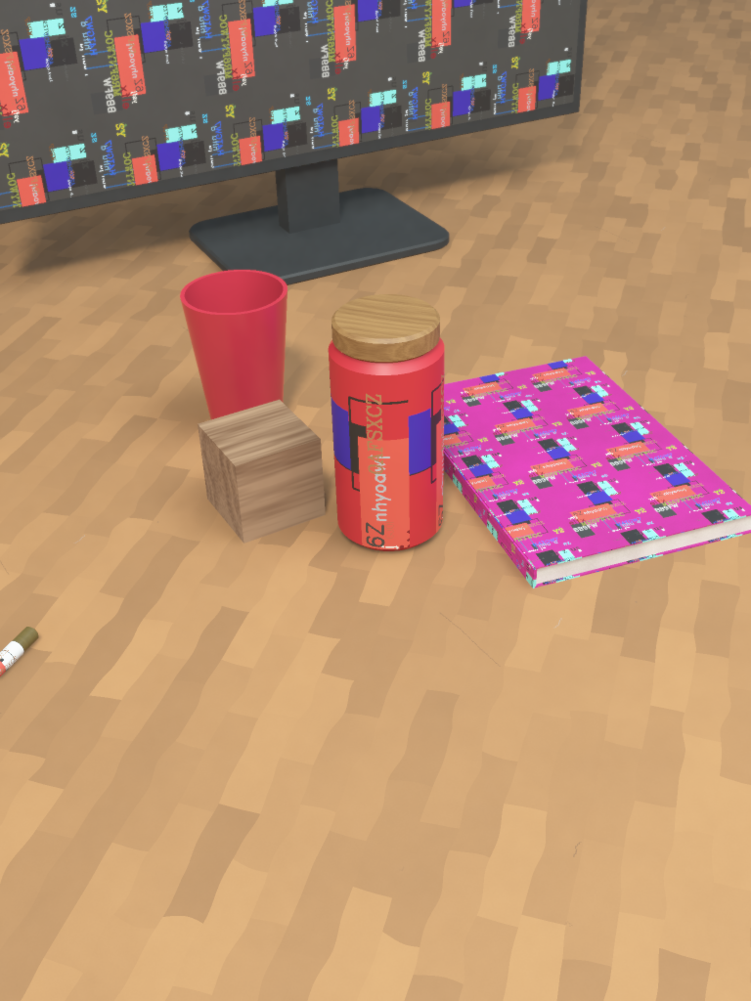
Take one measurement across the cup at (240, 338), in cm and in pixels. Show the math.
Real span ≈ 6.5 cm
Opposite edges: (194, 350), (286, 328)
Span in pixels = √((286 - 194)² + (350 - 328)²) = 95 px
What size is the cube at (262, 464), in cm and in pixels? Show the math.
Real span ≈ 8.0 cm
Opposite edges: (246, 410), (282, 529)
Span in pixels = √((282 - 246)² + (529 - 410)²) = 124 px
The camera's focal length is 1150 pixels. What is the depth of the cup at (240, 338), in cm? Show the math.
Distance = focal length · real span / span in pixels = 1150 · 6.5 / 95 = 78.7 cm
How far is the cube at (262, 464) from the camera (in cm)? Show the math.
Distance = focal length · real span / span in pixels = 1150 · 8.0 / 124 = 74.2 cm
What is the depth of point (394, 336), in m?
0.630
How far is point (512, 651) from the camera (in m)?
0.636
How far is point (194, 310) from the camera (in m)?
0.765
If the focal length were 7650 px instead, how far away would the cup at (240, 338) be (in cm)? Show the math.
Distance = focal length · real span / span in pixels = 7650 · 6.5 / 95 = 523.4 cm
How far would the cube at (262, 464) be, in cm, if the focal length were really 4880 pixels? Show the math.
Distance = focal length · real span / span in pixels = 4880 · 8.0 / 124 = 314.8 cm
